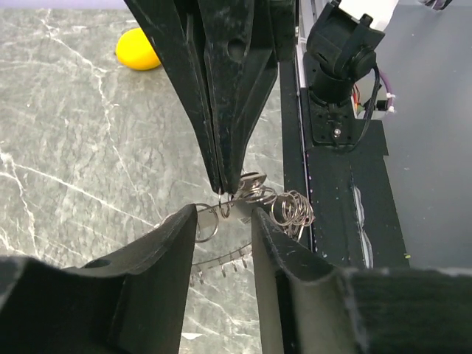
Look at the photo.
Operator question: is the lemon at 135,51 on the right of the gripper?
No
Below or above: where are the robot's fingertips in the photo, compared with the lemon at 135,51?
Below
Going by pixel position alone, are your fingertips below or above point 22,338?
Above
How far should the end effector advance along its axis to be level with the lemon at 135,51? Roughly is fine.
Roughly 39 cm
